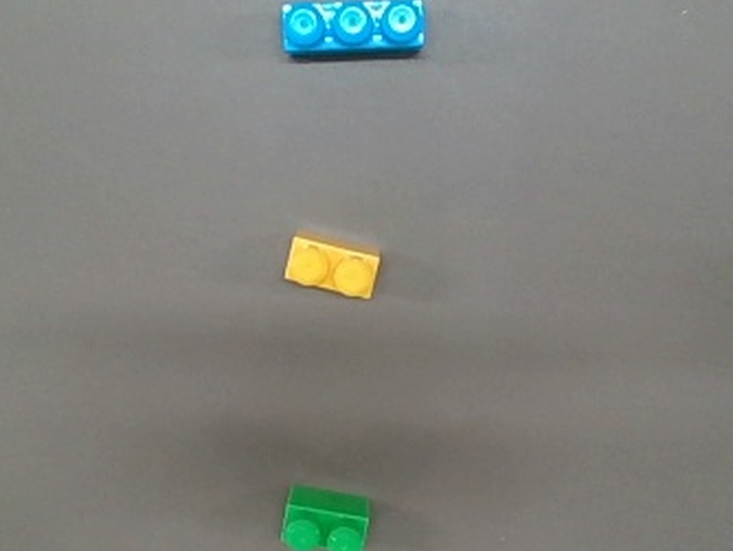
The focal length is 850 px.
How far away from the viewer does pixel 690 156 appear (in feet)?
2.037

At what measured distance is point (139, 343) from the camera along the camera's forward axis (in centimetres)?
64.5

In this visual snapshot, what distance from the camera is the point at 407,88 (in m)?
0.611

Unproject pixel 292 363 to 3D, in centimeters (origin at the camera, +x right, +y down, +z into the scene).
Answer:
(-5.6, 6.7, 64.8)

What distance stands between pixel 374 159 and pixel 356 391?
0.582ft

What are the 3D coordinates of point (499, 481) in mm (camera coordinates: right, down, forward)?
(104, 163, 668)

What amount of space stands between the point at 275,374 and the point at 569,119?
0.944 feet

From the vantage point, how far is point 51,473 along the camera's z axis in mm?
665

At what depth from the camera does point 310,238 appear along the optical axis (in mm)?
626

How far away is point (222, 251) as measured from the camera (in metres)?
0.632

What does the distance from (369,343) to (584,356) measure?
0.164 metres

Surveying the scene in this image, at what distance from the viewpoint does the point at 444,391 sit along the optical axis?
654mm

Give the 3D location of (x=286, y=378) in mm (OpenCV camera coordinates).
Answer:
(-62, 79, 651)

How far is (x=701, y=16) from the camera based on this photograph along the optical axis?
60.3cm

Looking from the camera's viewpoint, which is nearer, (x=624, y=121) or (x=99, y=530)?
(x=624, y=121)

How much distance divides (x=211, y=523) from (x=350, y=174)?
0.298 metres

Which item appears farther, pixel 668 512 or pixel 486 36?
pixel 668 512

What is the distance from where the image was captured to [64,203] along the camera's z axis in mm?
625

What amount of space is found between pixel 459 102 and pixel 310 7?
0.126 meters

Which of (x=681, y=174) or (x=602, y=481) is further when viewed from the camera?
(x=602, y=481)

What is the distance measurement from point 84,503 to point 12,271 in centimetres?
19.4
